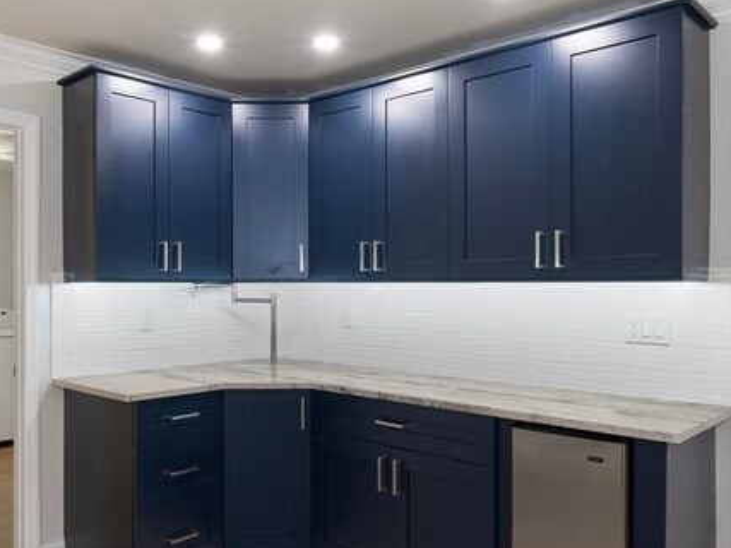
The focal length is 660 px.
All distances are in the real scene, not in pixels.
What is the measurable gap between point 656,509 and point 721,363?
751 mm

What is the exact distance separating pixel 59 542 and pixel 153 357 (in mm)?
1024

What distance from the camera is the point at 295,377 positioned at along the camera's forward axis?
319cm

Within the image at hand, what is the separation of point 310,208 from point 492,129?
109cm

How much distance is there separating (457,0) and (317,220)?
4.19 ft

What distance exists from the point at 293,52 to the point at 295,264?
1.06 m

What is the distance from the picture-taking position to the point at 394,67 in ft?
11.4

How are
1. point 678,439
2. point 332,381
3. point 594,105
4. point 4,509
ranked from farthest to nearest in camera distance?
point 4,509 → point 332,381 → point 594,105 → point 678,439

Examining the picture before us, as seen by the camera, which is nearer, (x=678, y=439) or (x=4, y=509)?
(x=678, y=439)

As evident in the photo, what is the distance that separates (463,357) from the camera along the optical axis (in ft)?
10.8

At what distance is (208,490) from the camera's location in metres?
2.98

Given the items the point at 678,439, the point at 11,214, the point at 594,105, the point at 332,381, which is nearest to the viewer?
the point at 678,439

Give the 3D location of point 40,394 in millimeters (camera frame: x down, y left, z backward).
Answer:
(579, 1562, -3012)

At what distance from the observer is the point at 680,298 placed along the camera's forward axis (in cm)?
272

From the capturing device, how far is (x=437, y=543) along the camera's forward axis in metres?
2.63

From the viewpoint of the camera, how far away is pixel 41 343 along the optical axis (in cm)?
302

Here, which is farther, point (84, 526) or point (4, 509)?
point (4, 509)

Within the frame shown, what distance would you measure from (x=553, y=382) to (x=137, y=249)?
2002 mm

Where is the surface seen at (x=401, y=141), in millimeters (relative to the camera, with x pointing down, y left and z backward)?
(-617, -160, -3153)

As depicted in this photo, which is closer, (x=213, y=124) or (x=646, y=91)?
(x=646, y=91)

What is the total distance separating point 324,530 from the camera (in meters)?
3.02

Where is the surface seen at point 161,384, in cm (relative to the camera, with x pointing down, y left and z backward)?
(51, 94, -296)

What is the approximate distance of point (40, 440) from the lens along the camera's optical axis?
3012 mm
